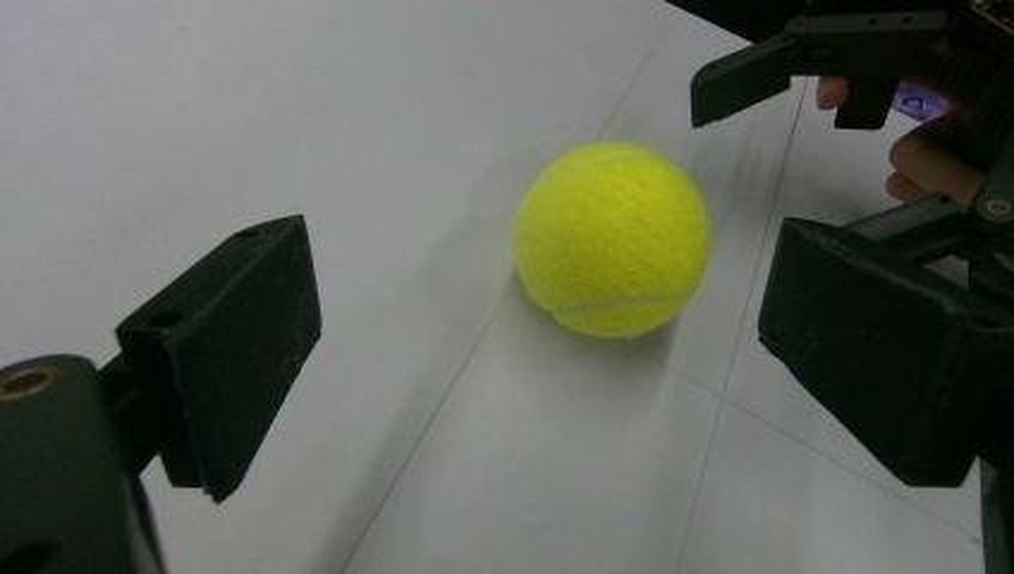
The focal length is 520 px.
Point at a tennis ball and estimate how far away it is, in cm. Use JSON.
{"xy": [611, 223], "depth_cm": 15.3}
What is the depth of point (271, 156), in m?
0.210
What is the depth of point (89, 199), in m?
0.183
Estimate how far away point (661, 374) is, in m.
0.201
